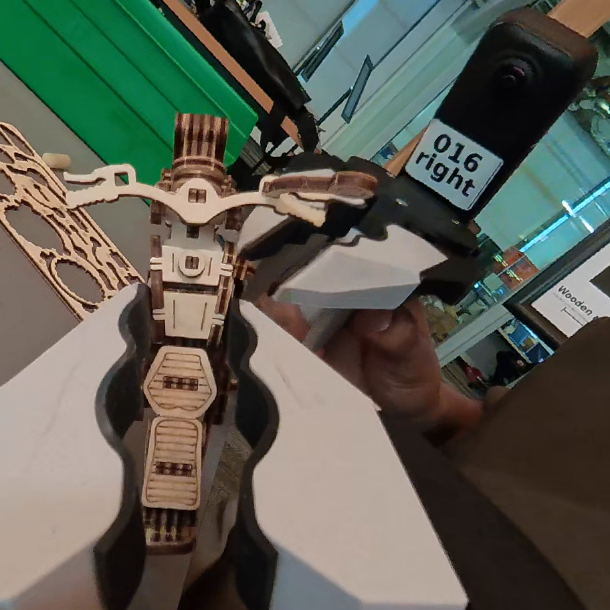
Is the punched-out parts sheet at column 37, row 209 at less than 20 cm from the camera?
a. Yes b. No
b
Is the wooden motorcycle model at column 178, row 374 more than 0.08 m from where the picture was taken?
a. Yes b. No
a
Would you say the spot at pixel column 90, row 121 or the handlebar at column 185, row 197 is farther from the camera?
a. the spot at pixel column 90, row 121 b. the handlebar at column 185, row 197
a
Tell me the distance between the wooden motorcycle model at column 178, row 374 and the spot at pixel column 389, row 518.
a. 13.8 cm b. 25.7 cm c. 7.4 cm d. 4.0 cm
c
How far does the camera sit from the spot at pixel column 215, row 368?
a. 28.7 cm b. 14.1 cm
b
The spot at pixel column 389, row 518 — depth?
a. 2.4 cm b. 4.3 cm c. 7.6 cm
c
